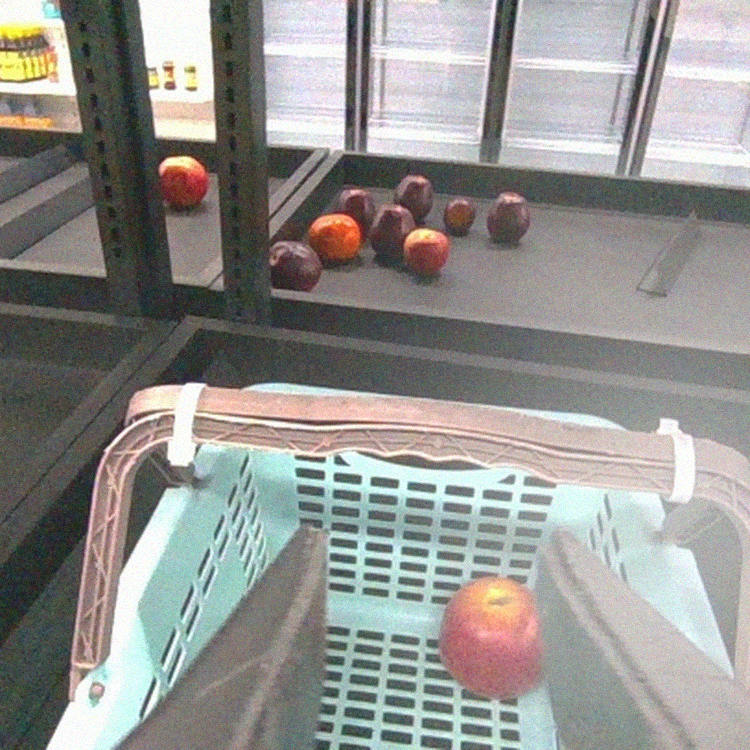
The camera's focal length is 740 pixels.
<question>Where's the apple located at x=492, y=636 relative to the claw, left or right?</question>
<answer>right</answer>
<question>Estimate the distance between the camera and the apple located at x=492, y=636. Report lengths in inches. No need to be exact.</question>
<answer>20 inches</answer>
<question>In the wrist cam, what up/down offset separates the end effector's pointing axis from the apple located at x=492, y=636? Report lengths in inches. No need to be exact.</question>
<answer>down by 13 inches</answer>
